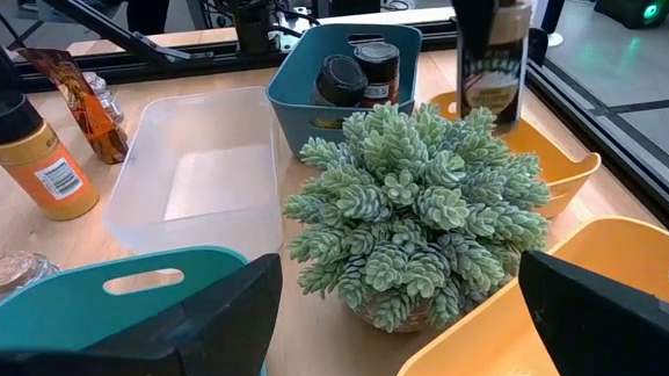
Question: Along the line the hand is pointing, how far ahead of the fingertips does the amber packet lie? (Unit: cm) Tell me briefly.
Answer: 28.8 centimeters more.

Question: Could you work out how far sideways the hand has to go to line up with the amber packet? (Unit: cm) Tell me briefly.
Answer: For the amber packet: 30.5 centimeters to the left.

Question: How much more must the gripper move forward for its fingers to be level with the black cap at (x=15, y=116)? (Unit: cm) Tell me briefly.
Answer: Approx. 20.3 centimeters.

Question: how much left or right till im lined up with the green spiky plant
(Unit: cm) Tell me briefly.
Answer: 1.8 centimeters to the right, approximately.

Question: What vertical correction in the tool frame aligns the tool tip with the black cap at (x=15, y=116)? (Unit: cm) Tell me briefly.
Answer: 2.0 centimeters up relative to the gripper axis.

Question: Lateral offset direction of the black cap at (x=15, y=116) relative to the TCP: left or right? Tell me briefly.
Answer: It's left for the black cap at (x=15, y=116).

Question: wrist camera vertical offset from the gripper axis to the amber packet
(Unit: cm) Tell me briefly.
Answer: About 6.1 centimeters up.

